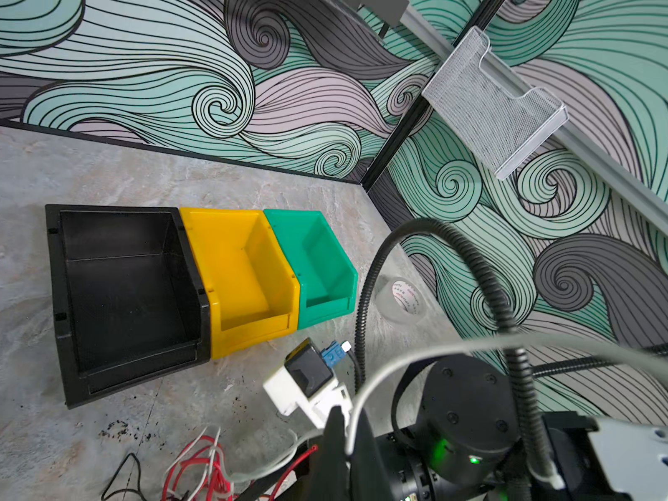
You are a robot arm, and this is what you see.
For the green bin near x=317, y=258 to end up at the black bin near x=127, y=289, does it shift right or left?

left

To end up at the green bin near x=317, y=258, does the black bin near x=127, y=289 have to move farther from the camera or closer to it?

farther

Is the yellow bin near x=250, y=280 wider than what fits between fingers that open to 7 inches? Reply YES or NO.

NO

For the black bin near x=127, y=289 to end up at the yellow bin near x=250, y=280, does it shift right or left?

right

